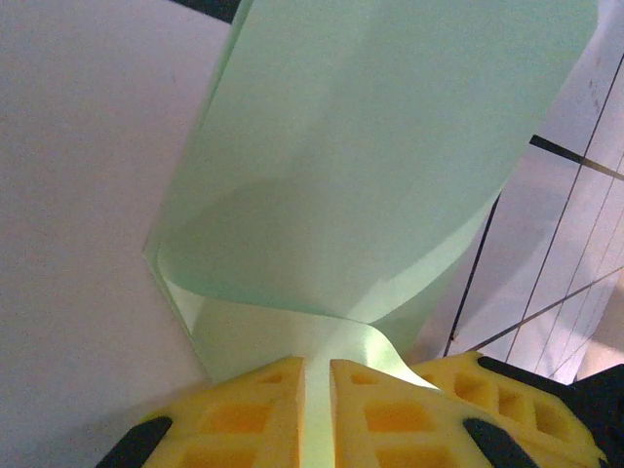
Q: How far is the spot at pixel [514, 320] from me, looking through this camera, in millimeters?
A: 222
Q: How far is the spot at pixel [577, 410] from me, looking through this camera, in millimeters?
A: 118
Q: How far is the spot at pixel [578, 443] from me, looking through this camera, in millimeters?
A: 108
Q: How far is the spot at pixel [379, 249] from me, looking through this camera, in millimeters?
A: 104
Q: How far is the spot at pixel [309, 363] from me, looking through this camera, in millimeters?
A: 99
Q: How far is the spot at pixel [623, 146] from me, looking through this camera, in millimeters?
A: 264
